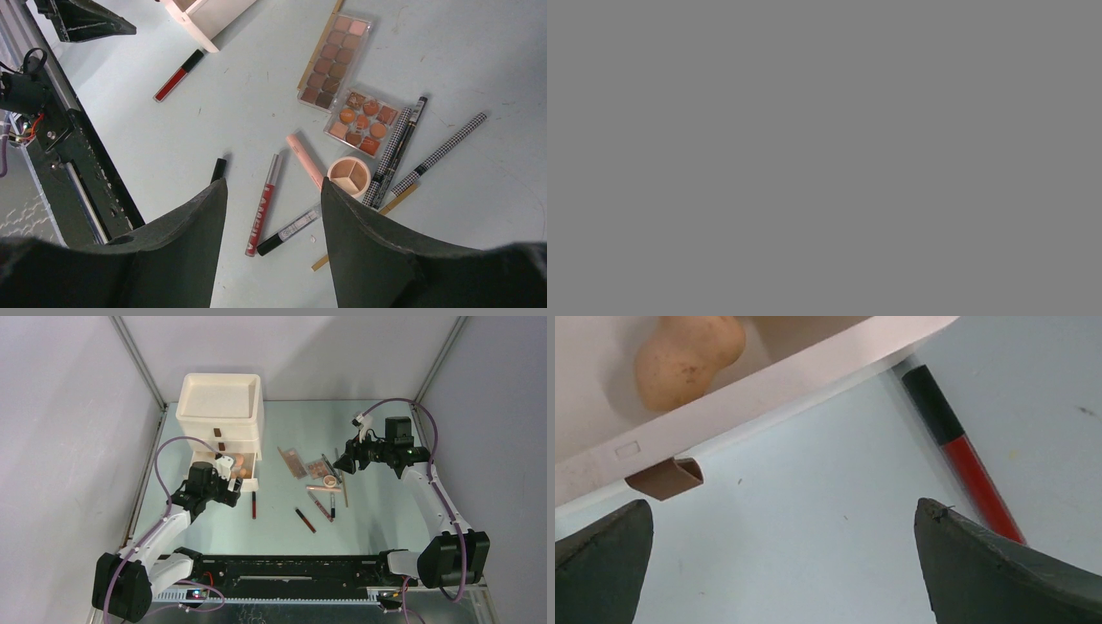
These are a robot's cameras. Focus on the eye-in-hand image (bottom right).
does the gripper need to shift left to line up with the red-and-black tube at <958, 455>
No.

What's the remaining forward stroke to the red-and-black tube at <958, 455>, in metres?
0.055 metres ahead.

